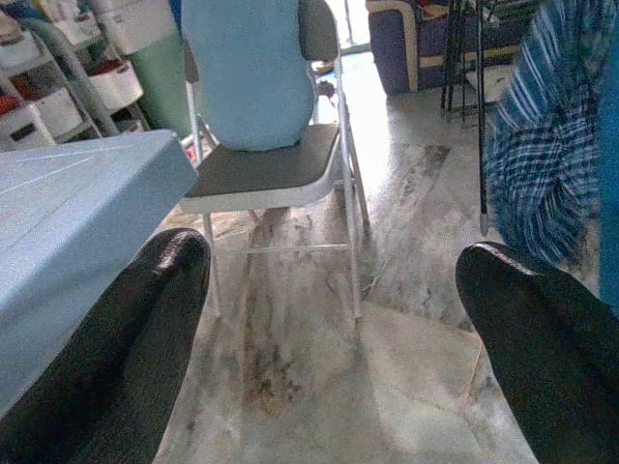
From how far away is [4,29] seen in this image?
4.706 ft

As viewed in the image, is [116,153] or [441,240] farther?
[441,240]

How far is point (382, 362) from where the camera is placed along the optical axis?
0.907 meters

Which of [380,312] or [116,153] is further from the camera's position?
[380,312]

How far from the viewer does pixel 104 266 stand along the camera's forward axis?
0.778 feet

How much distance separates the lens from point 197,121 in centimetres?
104.0

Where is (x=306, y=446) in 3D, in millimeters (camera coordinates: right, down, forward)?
(-18, 437, 802)

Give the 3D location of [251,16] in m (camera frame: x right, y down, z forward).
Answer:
(-0.142, -0.486, 0.881)

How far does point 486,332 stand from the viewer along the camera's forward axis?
0.090 meters

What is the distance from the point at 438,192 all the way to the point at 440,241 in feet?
0.802

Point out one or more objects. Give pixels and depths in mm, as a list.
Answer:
- light blue cushion (246, 68): 912 mm
- pale blue table (68, 203): 245 mm
- marble floor (319, 368): 928 mm
- grey folding chair (266, 169): 894 mm

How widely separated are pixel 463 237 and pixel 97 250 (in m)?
1.091

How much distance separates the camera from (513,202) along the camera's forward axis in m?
0.409

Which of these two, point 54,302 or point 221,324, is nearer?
point 54,302

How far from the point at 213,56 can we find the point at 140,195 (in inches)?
30.45

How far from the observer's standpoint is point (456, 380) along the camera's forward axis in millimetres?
843

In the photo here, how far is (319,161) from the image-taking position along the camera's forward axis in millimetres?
874

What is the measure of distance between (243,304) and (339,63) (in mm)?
695
